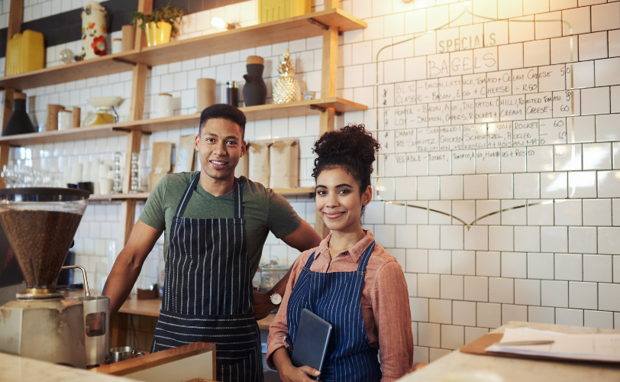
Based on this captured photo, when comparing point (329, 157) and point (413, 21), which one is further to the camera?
point (413, 21)

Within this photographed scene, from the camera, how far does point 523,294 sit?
8.61ft

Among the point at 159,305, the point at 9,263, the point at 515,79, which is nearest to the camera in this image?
the point at 9,263

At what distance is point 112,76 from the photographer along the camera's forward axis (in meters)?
4.22

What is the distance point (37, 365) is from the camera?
3.44 feet

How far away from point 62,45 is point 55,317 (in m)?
4.01

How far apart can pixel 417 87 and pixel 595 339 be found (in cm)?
202

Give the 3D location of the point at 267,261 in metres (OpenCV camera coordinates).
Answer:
(-0.28, 0.46, 3.35)

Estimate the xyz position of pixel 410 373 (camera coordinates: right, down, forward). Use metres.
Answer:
(0.19, 0.35, 0.99)

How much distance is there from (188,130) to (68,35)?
1668 millimetres

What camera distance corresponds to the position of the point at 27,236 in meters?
1.19

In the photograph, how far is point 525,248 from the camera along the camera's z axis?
8.61ft

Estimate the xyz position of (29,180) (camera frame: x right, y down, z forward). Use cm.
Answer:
(-226, -8, 415)

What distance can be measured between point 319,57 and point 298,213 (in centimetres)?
100

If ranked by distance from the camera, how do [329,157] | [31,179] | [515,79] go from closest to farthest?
1. [329,157]
2. [515,79]
3. [31,179]

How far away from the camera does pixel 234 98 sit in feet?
11.1

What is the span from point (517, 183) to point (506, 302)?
617mm

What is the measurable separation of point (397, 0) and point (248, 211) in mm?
1621

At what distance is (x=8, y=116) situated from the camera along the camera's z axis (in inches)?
180

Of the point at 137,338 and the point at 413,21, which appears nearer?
the point at 413,21

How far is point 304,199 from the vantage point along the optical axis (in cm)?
329

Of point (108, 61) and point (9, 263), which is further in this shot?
point (108, 61)

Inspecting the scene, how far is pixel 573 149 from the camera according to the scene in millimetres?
2525
